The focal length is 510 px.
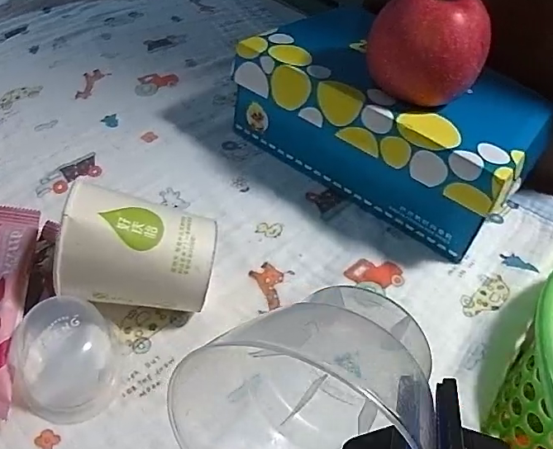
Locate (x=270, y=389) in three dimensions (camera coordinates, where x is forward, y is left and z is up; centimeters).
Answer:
(15.2, 0.3, -5.0)

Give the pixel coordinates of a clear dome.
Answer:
[63, 358]

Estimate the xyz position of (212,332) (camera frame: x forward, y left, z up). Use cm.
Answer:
(28.9, 3.9, -6.0)

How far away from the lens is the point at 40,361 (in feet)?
0.78

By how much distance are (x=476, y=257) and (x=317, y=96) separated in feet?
0.55

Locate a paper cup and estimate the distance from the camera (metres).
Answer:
(136,247), 0.253 metres

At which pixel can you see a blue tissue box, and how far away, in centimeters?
[392,128], 31.9 centimeters

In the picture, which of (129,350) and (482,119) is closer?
(129,350)

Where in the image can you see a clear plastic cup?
[293, 392]

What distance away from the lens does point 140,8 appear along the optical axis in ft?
1.94

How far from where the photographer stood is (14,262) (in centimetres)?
27.2

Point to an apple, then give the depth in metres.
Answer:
(430, 41), 0.292 metres

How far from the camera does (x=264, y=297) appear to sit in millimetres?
311

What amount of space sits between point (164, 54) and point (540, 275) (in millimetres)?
419

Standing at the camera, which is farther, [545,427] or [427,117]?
[427,117]

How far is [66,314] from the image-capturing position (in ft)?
0.80

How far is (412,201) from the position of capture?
1.132 ft

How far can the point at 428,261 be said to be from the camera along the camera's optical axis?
347 mm

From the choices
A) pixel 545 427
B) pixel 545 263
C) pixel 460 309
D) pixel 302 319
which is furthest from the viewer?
pixel 545 263

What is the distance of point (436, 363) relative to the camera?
0.28 meters

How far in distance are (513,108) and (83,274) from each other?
1.047 feet

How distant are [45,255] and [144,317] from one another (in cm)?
7.6
